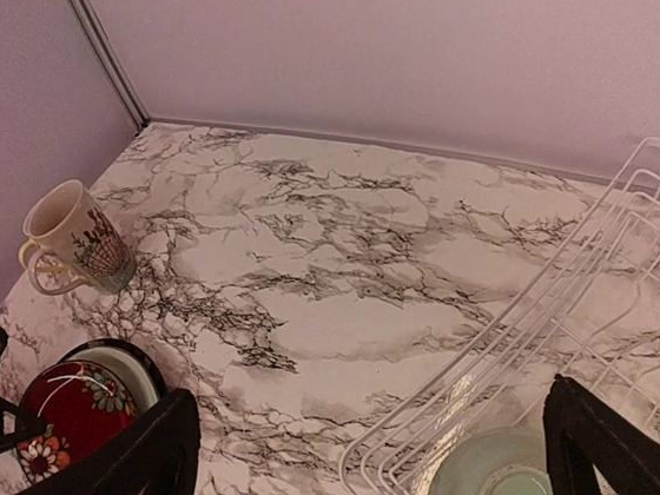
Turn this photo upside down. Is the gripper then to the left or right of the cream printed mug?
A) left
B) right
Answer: A) left
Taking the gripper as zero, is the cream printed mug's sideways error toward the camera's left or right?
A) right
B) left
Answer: B) left
